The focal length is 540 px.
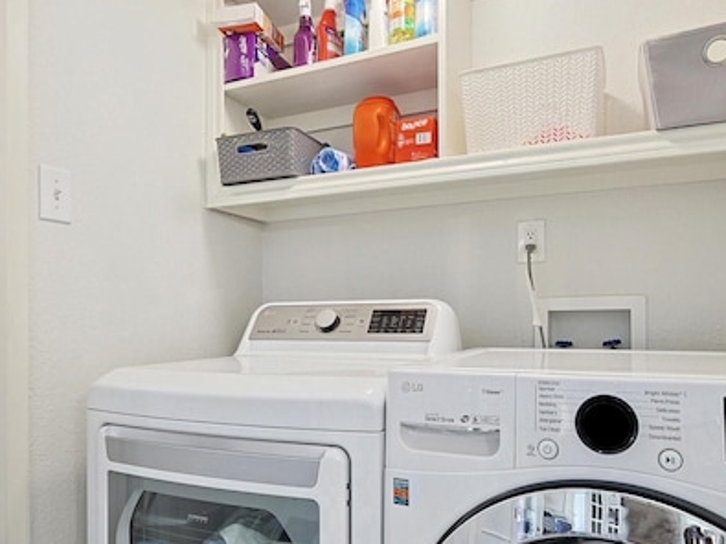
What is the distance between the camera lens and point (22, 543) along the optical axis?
3.47ft

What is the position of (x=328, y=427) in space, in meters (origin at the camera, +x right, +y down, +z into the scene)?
(-0.06, 0.26, 0.88)

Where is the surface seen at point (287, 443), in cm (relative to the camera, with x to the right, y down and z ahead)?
(-13, 30, 90)

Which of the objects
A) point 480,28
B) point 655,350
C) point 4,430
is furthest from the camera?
point 480,28

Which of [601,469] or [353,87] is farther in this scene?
[353,87]

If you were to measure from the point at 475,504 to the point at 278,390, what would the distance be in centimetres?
38

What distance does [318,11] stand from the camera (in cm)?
178

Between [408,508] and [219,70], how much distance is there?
55.3 inches

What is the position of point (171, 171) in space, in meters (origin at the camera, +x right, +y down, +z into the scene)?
(-0.54, -0.28, 1.55)

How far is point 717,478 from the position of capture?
66cm

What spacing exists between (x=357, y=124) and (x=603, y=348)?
0.91 metres

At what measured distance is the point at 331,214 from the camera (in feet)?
5.88

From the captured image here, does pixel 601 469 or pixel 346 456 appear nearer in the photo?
pixel 601 469

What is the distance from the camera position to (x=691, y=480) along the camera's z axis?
669mm

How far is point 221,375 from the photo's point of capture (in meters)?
1.05

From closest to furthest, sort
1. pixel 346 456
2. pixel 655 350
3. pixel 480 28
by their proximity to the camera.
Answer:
pixel 346 456 → pixel 655 350 → pixel 480 28

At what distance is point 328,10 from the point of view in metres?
1.64

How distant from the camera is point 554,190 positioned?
1478 millimetres

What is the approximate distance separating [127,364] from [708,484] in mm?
1237

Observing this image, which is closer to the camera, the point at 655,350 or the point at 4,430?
the point at 4,430

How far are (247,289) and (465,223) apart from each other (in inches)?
29.8

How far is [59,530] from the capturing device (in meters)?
1.15

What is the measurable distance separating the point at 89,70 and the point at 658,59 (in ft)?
4.12
